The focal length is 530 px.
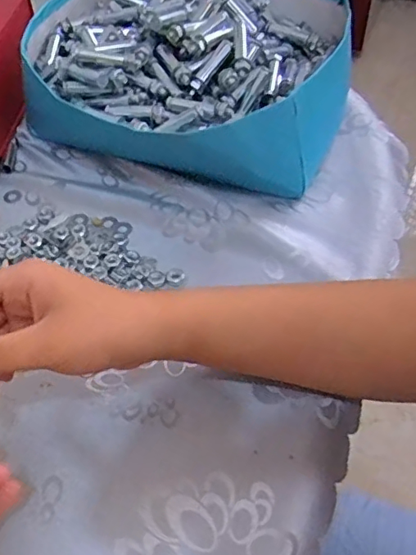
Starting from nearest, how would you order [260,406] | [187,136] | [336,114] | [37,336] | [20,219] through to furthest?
[37,336] < [260,406] < [187,136] < [20,219] < [336,114]

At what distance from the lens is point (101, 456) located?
1.073 ft

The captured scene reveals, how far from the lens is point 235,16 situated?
51.2 centimetres

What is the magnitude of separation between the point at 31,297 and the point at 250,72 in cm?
29.6

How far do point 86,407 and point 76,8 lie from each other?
1.357 ft

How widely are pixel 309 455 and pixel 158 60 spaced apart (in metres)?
0.35

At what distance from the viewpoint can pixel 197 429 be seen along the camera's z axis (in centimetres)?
33.8

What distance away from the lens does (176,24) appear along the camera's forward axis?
480mm

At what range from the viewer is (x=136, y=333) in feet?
0.95

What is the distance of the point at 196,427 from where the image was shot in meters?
0.34

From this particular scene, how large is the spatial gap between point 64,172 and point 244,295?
0.27 meters

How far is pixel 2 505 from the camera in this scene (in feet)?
0.87

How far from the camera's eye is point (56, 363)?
272mm

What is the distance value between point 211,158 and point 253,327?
0.17 metres

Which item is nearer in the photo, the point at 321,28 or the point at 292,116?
the point at 292,116

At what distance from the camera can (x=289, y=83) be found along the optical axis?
0.47 m

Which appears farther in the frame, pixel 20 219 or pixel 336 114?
pixel 336 114

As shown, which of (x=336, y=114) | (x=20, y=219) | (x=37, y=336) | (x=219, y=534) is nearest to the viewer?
(x=37, y=336)

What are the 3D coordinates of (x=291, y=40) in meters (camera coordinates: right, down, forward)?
(0.080, -0.227, 0.523)

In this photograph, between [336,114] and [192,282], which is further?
[336,114]

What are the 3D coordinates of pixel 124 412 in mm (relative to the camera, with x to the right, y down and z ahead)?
(-55, 89, 347)

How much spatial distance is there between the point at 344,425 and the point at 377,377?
0.138 feet

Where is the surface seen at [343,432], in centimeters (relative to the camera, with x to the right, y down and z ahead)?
(8.7, 9.9, 34.4)
